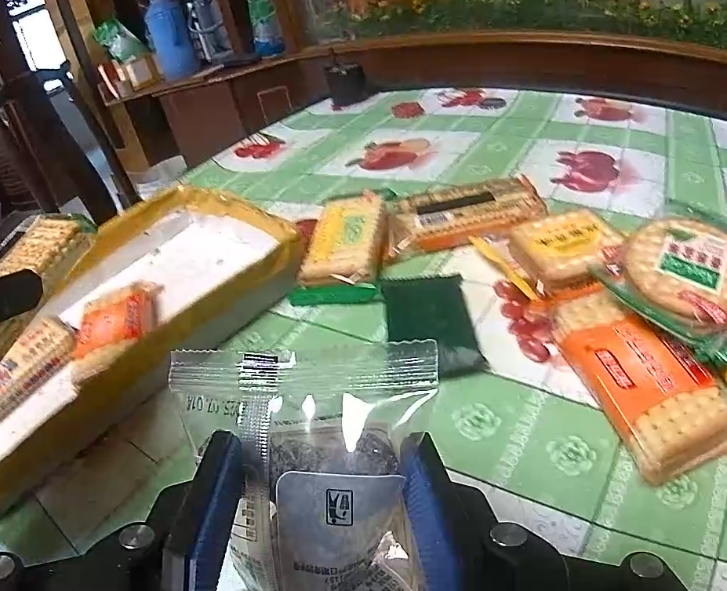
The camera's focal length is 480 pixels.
If you stretched a string from the yellow-rimmed tray at pixel <118, 406> straight to the spot at <456, 299>, how long would it be (metres)? Format: JSON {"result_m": 0.208}
How far back from the fruit-print table at pixel <700, 534> is the yellow-rimmed tray at pixel <118, 406> along the optical axis (metres)? Format: JSON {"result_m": 0.107}
quick q: the spot at <290, 373> under 0.3 m from the cam? Format: JSON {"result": true}
Order the spot at <20, 195> and the spot at <322, 76> by distance to the camera: which is closest? Format: JSON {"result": "spot at <322, 76>"}
how far away is the spot at <189, 268> from the camera in this shot
Give it in metres. Format: JSON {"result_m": 0.378}
Find the depth of the spot at <123, 355>. Give it in metres. Format: JSON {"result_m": 0.244}
Along the viewing direction, how far away is the spot at <376, 399> (metres)? Format: JSON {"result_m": 0.114}
